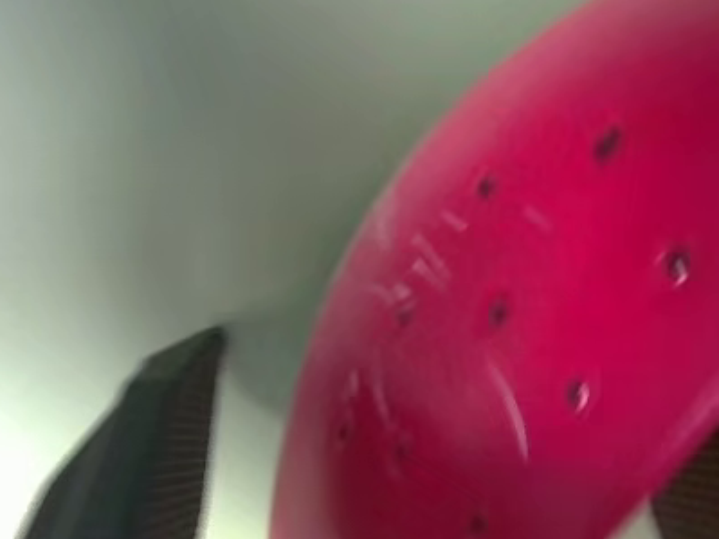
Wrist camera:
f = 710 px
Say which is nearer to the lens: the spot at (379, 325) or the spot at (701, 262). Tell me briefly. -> The spot at (701, 262), it seems.
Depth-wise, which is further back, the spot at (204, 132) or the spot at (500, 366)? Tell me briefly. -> Farther: the spot at (204, 132)
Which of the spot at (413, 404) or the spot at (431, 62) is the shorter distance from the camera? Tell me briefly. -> The spot at (413, 404), by the look of it.
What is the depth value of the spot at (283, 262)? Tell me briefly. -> 128 mm from the camera.
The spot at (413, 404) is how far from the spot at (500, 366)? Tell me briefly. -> It's about 13 mm.
